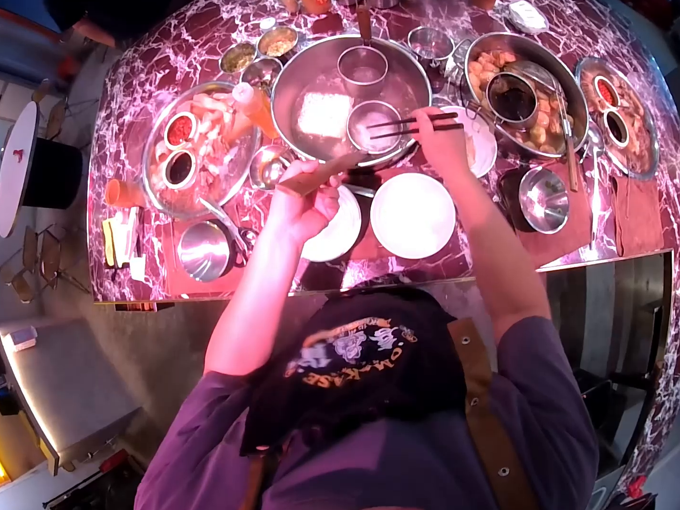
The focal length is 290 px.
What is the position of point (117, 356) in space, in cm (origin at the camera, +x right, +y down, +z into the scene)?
(-180.8, 82.8, 178.1)

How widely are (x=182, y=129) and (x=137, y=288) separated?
53.6 centimetres

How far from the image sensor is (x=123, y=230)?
73.7 centimetres

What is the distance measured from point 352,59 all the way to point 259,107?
307 millimetres

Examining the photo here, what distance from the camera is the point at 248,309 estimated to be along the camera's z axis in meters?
0.383

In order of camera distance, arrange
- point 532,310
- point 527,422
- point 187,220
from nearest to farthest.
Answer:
point 527,422 < point 532,310 < point 187,220

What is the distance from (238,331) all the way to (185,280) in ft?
1.532

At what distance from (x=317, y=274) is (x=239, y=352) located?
339 millimetres

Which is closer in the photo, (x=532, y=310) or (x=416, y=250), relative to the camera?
(x=532, y=310)

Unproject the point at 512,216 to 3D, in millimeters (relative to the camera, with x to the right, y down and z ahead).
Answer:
(415, -94, 610)

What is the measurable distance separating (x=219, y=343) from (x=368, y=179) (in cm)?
47.4

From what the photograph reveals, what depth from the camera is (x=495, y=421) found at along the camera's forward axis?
19.1 cm

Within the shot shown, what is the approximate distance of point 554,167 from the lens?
58.3cm

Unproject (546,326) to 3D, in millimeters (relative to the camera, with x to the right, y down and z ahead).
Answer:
(261, 87, 292)

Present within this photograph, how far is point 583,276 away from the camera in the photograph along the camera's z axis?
4.013 ft

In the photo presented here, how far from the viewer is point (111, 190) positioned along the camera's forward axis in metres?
0.675

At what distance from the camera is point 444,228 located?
0.576 metres

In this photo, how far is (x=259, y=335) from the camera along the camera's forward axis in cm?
38.0

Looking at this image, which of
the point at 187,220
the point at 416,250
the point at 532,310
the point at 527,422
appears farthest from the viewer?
the point at 187,220

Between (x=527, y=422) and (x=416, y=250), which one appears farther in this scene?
(x=416, y=250)

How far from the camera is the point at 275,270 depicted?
38.9cm

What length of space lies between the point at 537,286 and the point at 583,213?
0.475m

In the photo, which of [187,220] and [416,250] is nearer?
[416,250]
